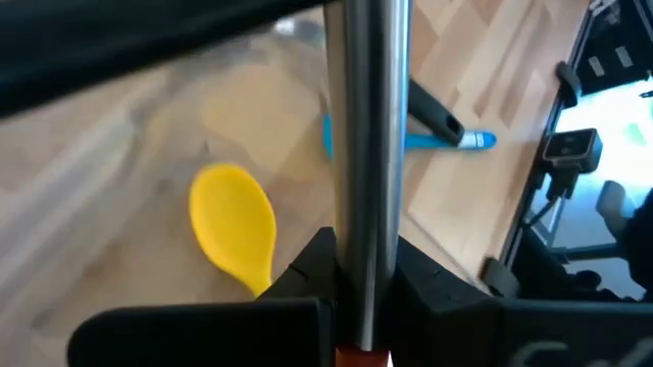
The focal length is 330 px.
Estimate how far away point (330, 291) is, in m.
0.066
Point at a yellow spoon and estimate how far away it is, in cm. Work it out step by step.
Pixel: (235, 224)
Endpoints: (198, 244), (273, 215)
Apparent size = √((273 - 198)² + (244 - 215)²) = 80 px
Real size ≈ 4.3 cm
Distance from the camera = focal length × real size / apparent size = 330 × 4.3 / 80 = 17.7 cm
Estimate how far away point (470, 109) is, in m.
0.328
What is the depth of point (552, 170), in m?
0.359
